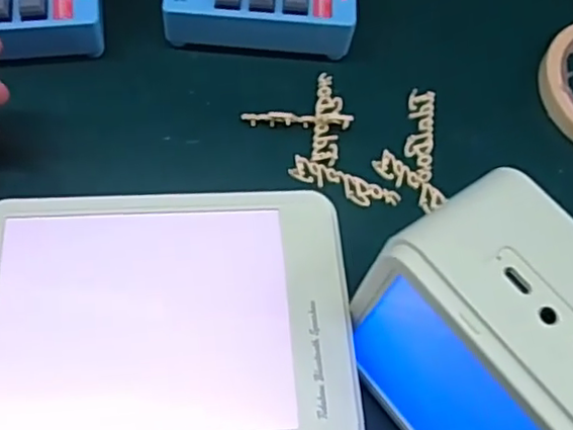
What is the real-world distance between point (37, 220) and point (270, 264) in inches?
3.65

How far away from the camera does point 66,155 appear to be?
312 mm

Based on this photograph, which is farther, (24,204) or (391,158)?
(391,158)

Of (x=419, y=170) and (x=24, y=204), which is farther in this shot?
(x=419, y=170)

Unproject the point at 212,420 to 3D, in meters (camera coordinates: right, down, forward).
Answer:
(-0.026, 0.072, 0.219)

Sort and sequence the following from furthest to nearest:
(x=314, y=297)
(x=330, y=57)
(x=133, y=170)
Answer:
(x=330, y=57) > (x=133, y=170) > (x=314, y=297)

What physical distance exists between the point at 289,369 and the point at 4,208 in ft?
0.41

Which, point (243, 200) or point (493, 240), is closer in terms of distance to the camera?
point (493, 240)

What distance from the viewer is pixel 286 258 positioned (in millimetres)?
245

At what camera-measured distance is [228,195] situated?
256 mm

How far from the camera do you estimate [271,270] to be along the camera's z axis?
0.799ft

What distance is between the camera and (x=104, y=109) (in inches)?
12.99

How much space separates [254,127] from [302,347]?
140 mm

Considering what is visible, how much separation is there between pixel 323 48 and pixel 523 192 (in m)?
0.17

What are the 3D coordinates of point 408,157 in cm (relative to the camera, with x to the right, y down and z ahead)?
(6.3, -3.0, 33.2)

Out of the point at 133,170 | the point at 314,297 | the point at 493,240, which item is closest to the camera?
the point at 493,240

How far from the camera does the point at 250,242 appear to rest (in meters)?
0.25

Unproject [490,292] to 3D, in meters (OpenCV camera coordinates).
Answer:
(0.059, 0.023, 0.187)

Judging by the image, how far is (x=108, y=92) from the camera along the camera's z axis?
0.34 meters

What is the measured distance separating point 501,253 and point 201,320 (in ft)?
0.36

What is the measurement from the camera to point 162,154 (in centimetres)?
32.1

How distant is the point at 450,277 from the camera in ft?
0.61
